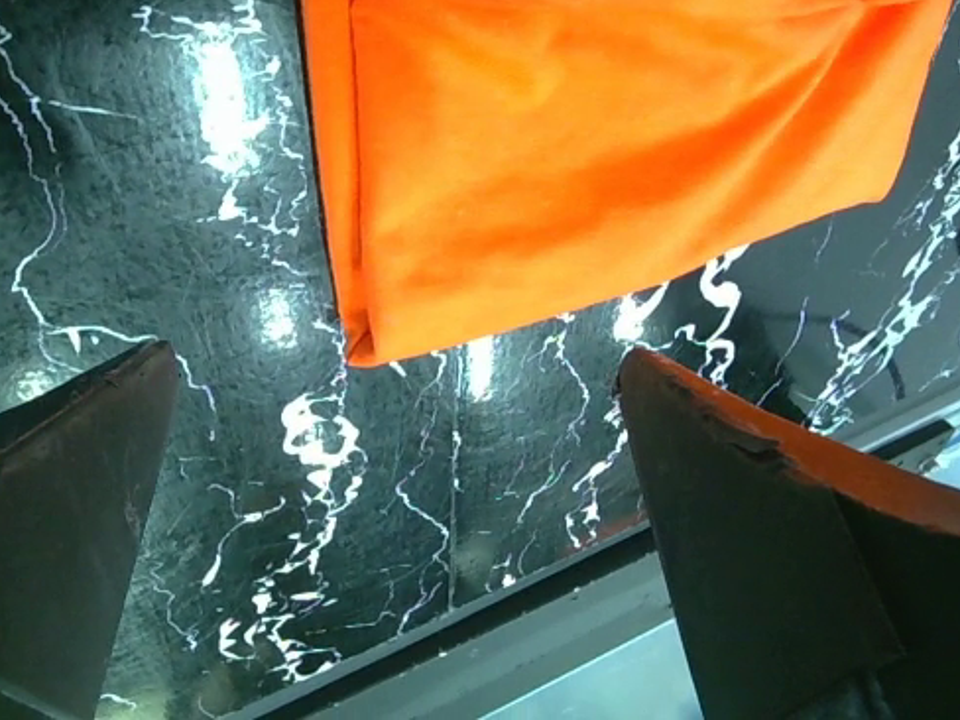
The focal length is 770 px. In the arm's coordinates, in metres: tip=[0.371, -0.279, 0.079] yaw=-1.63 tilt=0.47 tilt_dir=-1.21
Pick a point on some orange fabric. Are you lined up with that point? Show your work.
Orange fabric: at (624, 16)
Spot straight below the gripper: (295, 186)
Gap right in the image ≈ 0.077 m
Gap up in the image ≈ 0.041 m
Image right, in the arm's axes = (cos(yaw), sin(yaw)) = (cos(-1.63), sin(-1.63)) = (-0.059, -0.998)
Image up, in the arm's axes = (-sin(yaw), cos(yaw)) = (0.998, -0.059)
Move = gap right × image right + gap up × image up = 0.077 × (-0.059, -0.998) + 0.041 × (0.998, -0.059) = (0.036, -0.079) m
New position = tip + move = (0.371, -0.279) + (0.036, -0.079) = (0.407, -0.358) m
Length of the move = √(0.036² + (-0.079)²) = 0.087 m
Lined up (within 0.02 m)? 0.087 ≥ 0.02, so no
